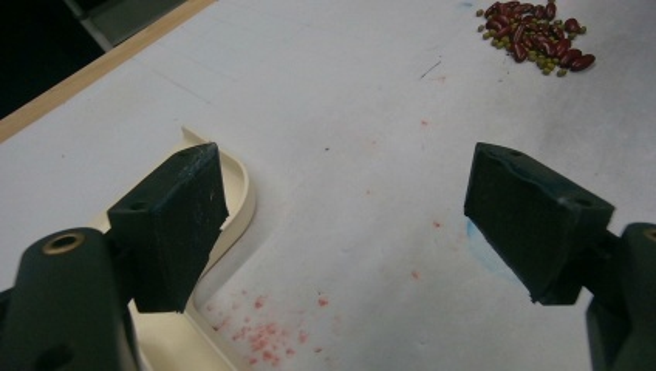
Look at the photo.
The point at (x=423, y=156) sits 7.8 inches from the camera.
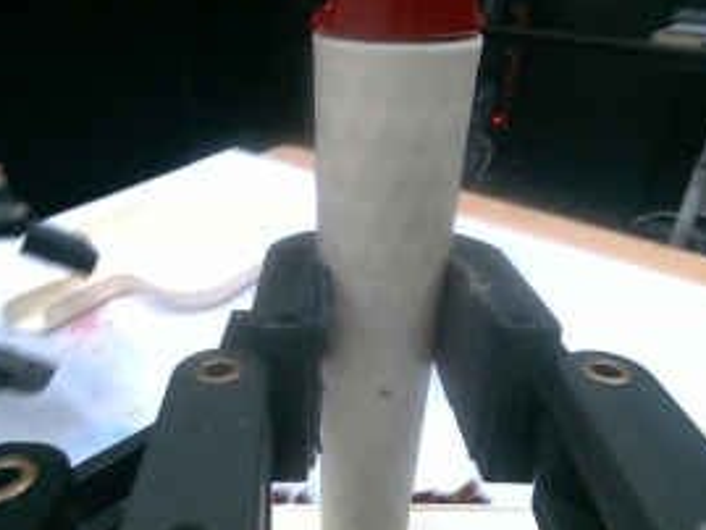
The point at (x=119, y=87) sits 51.4 inches from the camera.
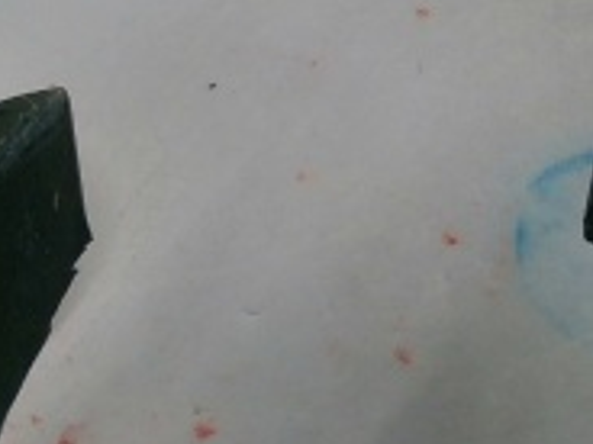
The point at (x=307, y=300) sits 6.5 inches from the camera.
